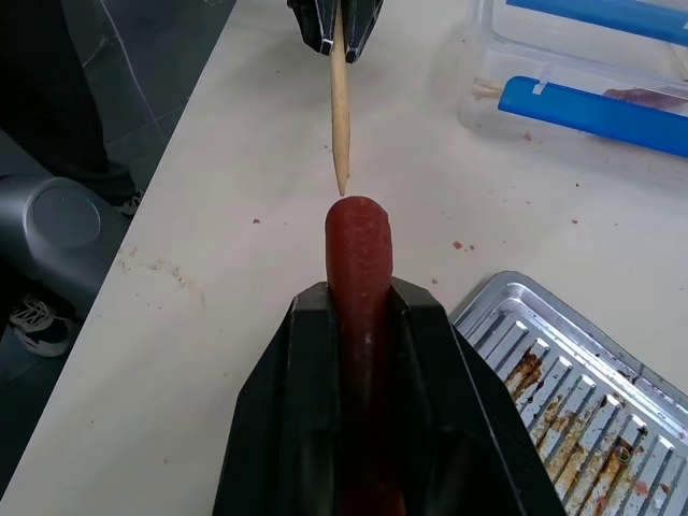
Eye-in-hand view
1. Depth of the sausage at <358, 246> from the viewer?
8.9cm
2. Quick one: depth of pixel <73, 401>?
15.1cm
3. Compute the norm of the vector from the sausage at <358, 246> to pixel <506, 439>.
4.5cm
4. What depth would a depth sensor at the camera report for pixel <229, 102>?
24.9cm
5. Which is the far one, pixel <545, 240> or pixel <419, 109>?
Pixel <419, 109>
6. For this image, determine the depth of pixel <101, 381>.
15.7cm
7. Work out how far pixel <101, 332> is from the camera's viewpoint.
16.7cm
